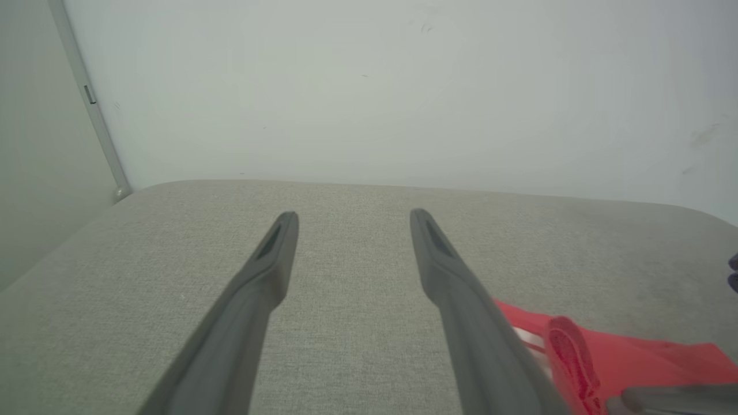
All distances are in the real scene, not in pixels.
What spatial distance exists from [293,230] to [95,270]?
1.080ft

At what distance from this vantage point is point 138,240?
332mm

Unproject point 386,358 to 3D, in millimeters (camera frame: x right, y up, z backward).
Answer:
(15, -128, -224)

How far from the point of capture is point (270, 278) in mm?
77

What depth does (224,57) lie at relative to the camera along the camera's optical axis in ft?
1.763

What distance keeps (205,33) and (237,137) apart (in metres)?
0.202

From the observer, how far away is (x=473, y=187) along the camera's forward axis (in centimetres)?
69.1

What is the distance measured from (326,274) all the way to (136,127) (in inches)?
23.82

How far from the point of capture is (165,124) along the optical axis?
60.4cm

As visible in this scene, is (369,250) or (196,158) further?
(196,158)

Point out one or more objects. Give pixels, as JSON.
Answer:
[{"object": "garment", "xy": [639, 357]}]

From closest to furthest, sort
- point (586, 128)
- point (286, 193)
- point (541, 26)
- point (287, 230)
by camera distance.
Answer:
point (287, 230) < point (286, 193) < point (541, 26) < point (586, 128)

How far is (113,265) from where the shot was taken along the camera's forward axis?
0.293 meters

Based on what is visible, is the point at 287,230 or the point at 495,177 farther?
the point at 495,177

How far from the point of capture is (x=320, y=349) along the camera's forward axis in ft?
0.744

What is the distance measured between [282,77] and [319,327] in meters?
0.488

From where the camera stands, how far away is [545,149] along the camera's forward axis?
25.43 inches

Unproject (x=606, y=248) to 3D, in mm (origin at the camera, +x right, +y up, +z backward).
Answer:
(315, -67, -363)
